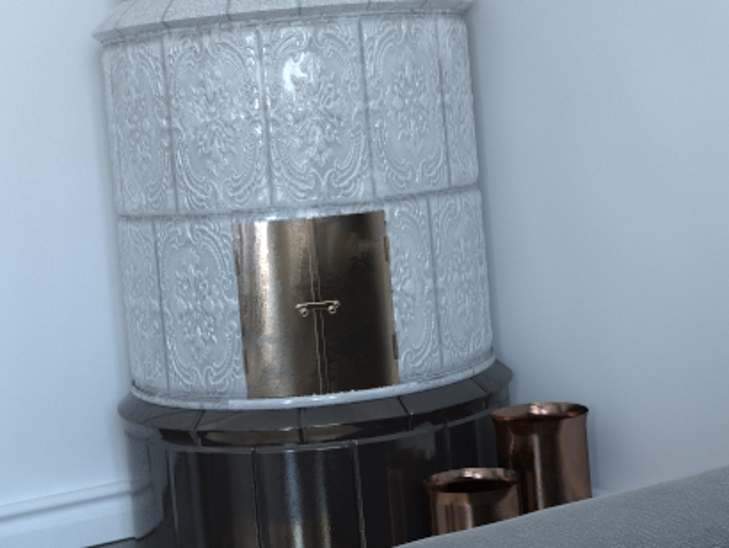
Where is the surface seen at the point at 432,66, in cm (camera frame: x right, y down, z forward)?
(12, -37, 281)

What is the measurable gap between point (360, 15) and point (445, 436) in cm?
76

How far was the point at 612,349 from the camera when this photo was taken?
280 cm

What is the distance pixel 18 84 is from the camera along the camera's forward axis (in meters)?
3.12

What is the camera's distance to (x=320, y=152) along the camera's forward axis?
106 inches

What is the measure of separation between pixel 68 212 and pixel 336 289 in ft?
2.40

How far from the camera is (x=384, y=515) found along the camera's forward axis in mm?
2759

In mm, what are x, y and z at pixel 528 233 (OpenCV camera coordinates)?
(311, -77, 2975)

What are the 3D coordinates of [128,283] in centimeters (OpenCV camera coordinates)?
(-44, 2, 294)

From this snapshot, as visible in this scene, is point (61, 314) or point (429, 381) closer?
point (429, 381)

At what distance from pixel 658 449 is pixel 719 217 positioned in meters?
0.45

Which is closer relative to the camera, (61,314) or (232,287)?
(232,287)

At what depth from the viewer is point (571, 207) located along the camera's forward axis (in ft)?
9.36

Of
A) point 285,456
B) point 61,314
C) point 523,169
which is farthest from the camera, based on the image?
point 61,314

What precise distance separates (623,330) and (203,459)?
0.77 metres

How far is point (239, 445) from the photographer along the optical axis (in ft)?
9.02

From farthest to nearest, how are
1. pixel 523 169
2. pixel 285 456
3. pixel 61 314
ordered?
pixel 61 314, pixel 523 169, pixel 285 456

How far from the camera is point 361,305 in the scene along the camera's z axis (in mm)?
2747

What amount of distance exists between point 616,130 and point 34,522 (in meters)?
1.40

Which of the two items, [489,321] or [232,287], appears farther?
[489,321]

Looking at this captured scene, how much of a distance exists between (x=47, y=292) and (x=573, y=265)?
3.51 ft

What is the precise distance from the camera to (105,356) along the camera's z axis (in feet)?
10.6

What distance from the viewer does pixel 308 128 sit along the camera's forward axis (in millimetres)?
2694
